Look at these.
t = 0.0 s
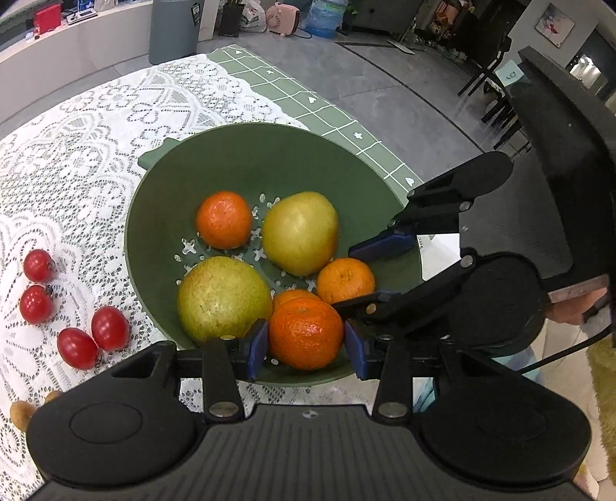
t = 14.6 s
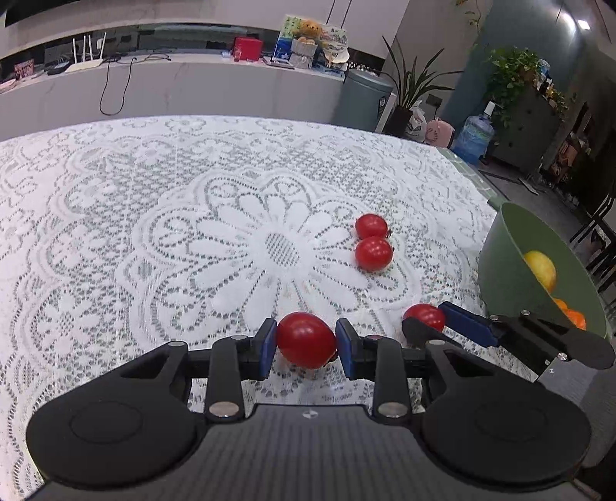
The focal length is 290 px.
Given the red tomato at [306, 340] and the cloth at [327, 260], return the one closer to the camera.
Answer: red tomato
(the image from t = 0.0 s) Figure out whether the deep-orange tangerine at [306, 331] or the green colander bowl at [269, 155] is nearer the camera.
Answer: deep-orange tangerine
